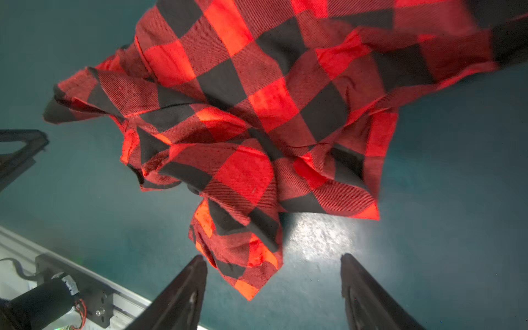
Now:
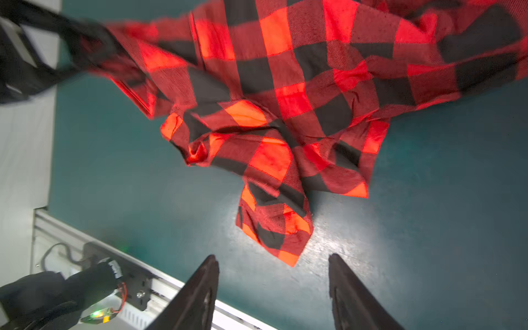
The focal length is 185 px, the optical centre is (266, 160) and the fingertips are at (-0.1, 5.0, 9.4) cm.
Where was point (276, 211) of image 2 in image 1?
[240, 241]
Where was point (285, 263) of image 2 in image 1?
[243, 295]
